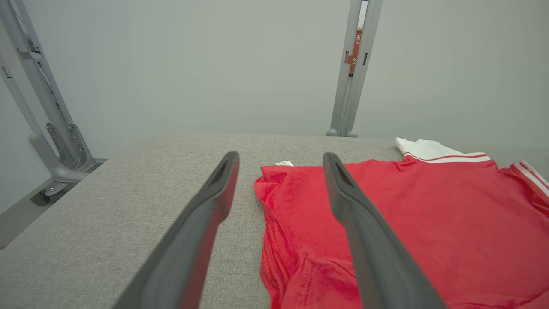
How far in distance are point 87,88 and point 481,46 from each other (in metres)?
1.267

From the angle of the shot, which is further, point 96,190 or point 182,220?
point 96,190

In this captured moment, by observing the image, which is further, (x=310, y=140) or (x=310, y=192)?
(x=310, y=140)

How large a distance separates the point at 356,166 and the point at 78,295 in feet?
1.157

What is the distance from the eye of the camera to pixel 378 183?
0.968ft

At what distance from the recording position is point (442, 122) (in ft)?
2.315

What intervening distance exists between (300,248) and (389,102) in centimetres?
64.1

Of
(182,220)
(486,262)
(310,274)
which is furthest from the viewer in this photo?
(486,262)

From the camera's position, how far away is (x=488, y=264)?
0.198m

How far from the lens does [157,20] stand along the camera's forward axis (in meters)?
0.599

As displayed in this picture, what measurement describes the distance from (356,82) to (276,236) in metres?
0.594

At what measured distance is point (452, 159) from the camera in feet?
1.115

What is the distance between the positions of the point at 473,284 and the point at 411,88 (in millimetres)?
618

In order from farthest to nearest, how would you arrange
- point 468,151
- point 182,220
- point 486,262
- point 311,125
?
point 311,125 > point 468,151 > point 486,262 > point 182,220

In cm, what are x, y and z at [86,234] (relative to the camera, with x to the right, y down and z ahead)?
(-21.5, 10.1, 22.7)

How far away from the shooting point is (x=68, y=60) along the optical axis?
2.158 feet

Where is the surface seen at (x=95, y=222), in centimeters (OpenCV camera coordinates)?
(-21.8, 9.2, 24.2)

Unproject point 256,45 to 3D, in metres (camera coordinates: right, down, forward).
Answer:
(-0.059, -0.304, 0.628)

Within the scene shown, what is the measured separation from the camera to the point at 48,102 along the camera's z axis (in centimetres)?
70.5

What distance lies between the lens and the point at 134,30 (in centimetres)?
61.3

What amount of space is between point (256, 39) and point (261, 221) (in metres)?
0.554

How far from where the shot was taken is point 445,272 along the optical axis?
7.50 inches

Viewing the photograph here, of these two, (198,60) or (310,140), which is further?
(198,60)
